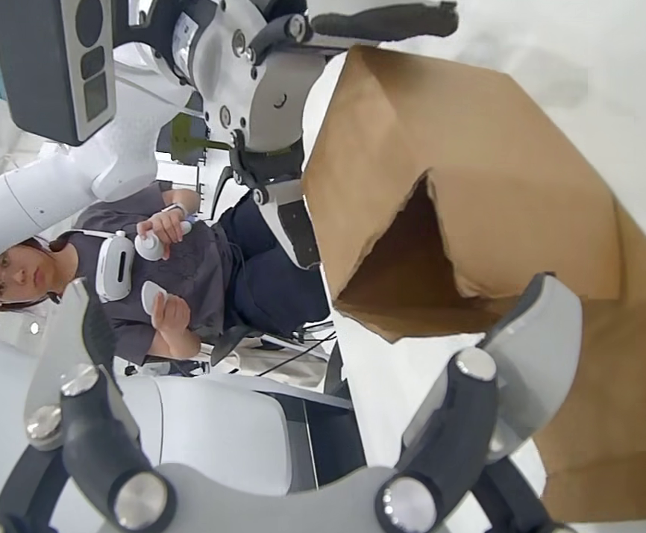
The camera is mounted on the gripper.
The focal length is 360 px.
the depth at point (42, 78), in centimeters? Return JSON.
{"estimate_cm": 11.6}
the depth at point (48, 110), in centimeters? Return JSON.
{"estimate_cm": 12.5}
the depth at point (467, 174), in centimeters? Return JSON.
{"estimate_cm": 11.0}
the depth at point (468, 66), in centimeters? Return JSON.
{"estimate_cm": 15.5}
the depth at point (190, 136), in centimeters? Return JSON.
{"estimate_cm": 98.4}
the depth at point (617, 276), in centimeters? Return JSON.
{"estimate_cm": 12.1}
